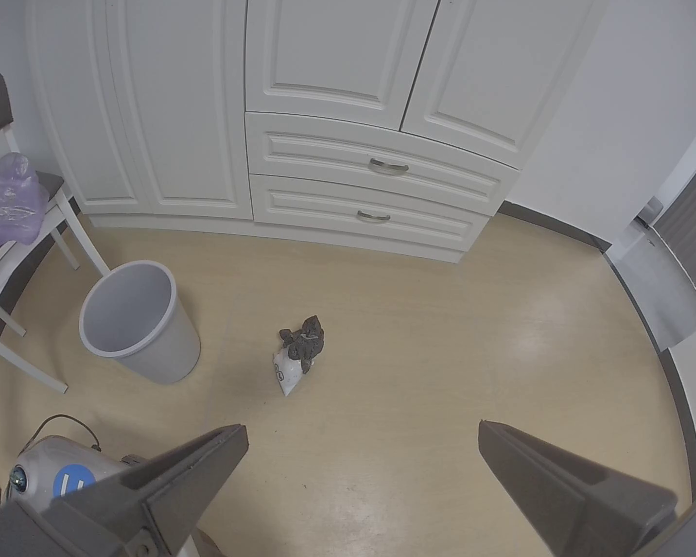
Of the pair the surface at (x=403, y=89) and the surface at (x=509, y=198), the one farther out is the surface at (x=509, y=198).
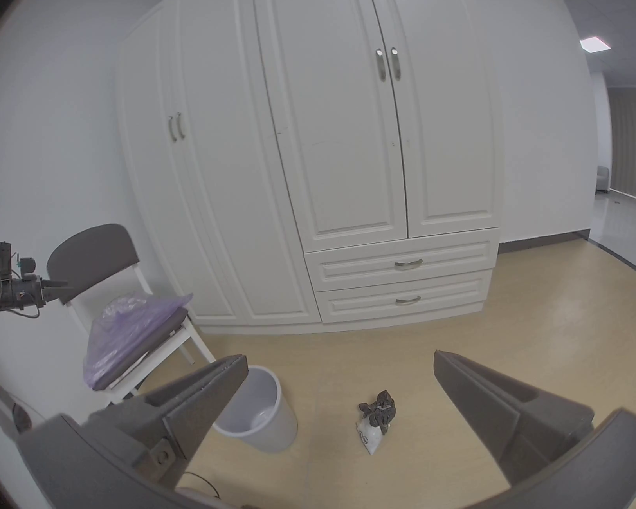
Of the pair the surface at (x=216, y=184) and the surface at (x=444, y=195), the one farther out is the surface at (x=216, y=184).
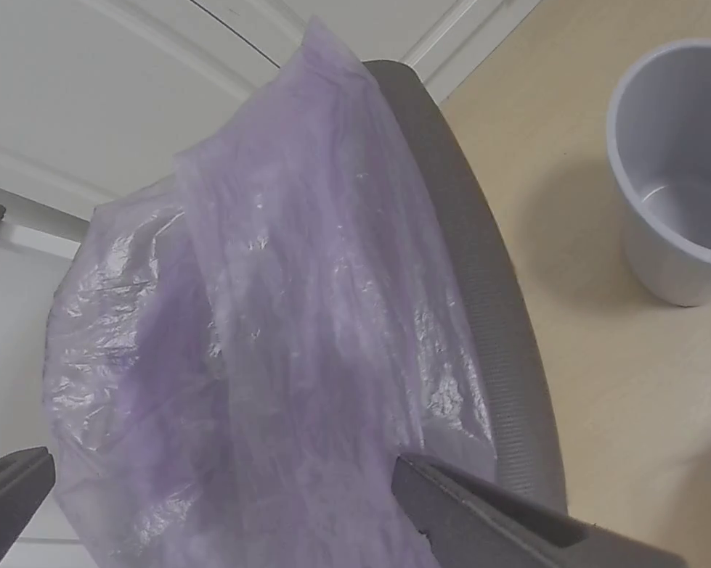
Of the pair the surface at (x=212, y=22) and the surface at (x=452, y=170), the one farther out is the surface at (x=212, y=22).
